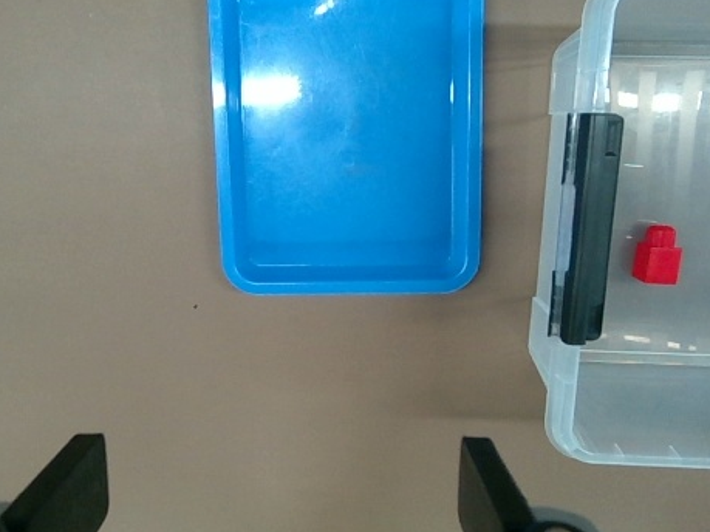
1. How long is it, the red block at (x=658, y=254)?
Tip to tip, the red block at (x=658, y=254) measures about 5.9 centimetres.
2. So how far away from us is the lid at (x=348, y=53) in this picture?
In camera coordinates, the lid at (x=348, y=53) has a depth of 60.5 centimetres.
